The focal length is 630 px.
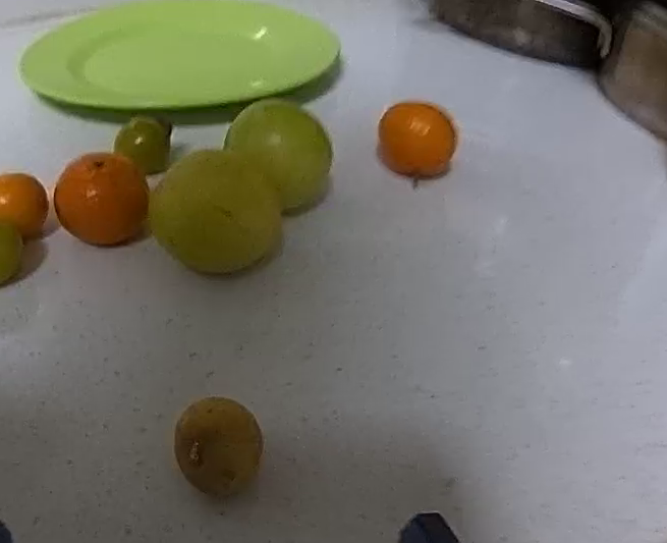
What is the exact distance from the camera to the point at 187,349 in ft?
0.721

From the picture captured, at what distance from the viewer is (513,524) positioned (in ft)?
0.592

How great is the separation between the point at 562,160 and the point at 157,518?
31.6cm

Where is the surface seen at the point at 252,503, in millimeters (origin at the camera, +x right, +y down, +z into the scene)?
(-23, 68, 176)

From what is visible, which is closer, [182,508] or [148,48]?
[182,508]

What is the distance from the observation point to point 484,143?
374mm

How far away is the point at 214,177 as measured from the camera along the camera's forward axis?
23.0 centimetres

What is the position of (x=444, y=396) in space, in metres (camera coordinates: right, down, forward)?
(0.040, 0.043, 0.217)

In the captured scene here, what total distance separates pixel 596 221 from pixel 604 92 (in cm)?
20.9

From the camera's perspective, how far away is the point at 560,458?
0.201 m

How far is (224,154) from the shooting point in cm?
24.1

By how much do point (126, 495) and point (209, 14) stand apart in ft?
1.381

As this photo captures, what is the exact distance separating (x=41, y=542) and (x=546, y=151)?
0.348 m

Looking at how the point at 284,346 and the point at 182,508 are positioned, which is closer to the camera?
the point at 182,508

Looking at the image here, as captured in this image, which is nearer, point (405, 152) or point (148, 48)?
point (405, 152)

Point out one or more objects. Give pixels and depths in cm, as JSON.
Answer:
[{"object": "green plate", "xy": [303, 50], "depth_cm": 42.6}, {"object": "white counter", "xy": [553, 300], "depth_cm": 26.6}]

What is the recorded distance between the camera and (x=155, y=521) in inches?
6.55

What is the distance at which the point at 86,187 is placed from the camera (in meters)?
0.243
